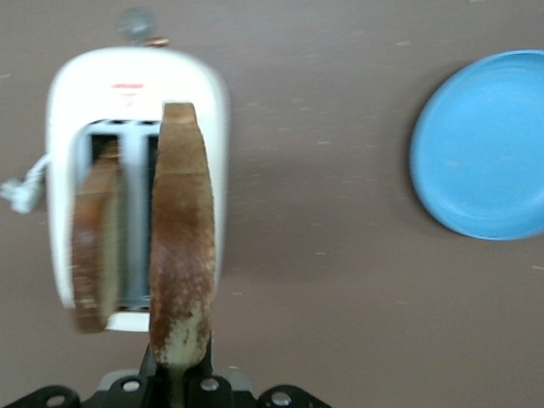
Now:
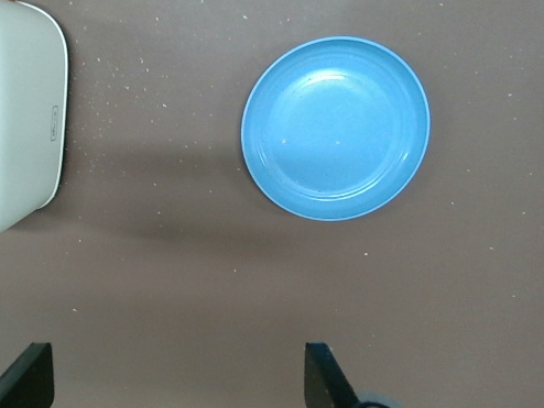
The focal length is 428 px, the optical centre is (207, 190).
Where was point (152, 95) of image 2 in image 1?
[309, 133]
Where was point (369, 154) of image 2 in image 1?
[541, 166]
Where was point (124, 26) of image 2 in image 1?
[278, 67]
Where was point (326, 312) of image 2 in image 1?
[500, 335]
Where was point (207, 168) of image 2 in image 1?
[370, 201]
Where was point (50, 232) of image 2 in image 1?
hidden
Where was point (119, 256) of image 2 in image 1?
[279, 304]
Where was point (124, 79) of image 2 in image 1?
[280, 121]
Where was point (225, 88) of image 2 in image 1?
[385, 117]
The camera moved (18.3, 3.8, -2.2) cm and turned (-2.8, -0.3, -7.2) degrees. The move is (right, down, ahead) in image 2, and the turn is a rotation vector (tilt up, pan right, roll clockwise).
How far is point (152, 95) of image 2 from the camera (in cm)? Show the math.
Match in image 1: (309, 133)
Lens distortion: small
Corrected for the turn = (309, 133) rotated by (2.8, 0.3, 7.2) degrees = (320, 125)
Shift in x = 320 - 152 = 168 px
Pixels from centre = 320 - 207 = 113 px
Depth = (focal length * move right - pixels from centre * move ahead) / shift = (428 * 18.3 - 113 * (-2.2)) / 168 = (7832.4 - (-248.6)) / 168 = 8081 / 168 = 48.1 cm
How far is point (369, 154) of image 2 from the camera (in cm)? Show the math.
Match in image 1: (541, 166)
Lens distortion: small
Corrected for the turn = (541, 166) rotated by (2.8, 0.3, 7.2) degrees = (547, 187)
Shift in x = 547 - 369 = 178 px
Pixels from centre = 547 - 207 = 340 px
Depth = (focal length * move right - pixels from centre * move ahead) / shift = (428 * 18.3 - 340 * (-2.2)) / 178 = (7832.4 - (-748)) / 178 = 8580.4 / 178 = 48.2 cm
